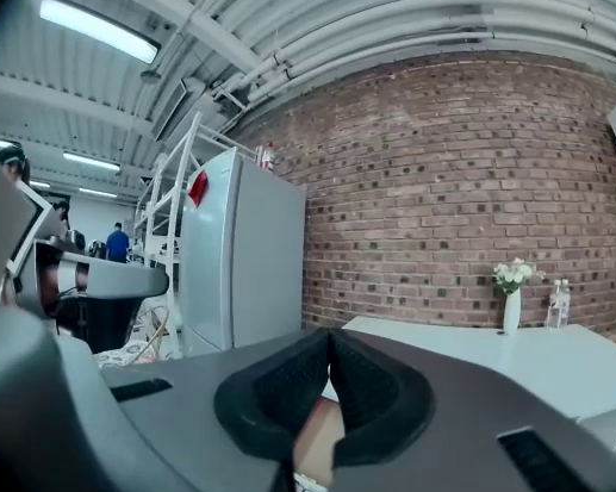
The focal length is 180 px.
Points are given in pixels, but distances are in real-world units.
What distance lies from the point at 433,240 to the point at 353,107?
1.053 metres

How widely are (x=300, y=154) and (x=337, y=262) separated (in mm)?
869

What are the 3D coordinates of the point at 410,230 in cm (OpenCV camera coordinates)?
(52.3, -7.8, 83.2)

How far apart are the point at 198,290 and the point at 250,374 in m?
0.873

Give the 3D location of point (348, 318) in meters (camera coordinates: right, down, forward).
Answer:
(0.231, 0.427, 0.995)

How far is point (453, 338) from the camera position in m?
0.566

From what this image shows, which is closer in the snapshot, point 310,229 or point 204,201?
point 204,201

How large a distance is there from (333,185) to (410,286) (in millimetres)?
759

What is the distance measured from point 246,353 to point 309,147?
1.415m

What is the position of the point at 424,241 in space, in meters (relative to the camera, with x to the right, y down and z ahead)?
(0.579, -0.021, 0.786)

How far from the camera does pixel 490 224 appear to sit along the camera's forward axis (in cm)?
60.2

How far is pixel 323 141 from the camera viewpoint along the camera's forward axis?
1179 millimetres

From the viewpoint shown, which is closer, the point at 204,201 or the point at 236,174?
the point at 236,174

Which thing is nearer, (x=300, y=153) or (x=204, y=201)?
(x=204, y=201)

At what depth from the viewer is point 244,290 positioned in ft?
2.487

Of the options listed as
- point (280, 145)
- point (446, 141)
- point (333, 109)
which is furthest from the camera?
point (280, 145)

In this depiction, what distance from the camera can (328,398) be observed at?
0.447 m

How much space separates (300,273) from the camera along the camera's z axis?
3.654ft

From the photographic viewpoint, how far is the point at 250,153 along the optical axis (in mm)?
1412

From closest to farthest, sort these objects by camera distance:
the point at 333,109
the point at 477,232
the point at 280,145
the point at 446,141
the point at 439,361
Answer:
1. the point at 439,361
2. the point at 477,232
3. the point at 446,141
4. the point at 333,109
5. the point at 280,145

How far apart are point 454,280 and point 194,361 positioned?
980mm

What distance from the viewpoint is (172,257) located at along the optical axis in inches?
37.12

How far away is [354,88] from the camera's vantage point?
3.494 ft
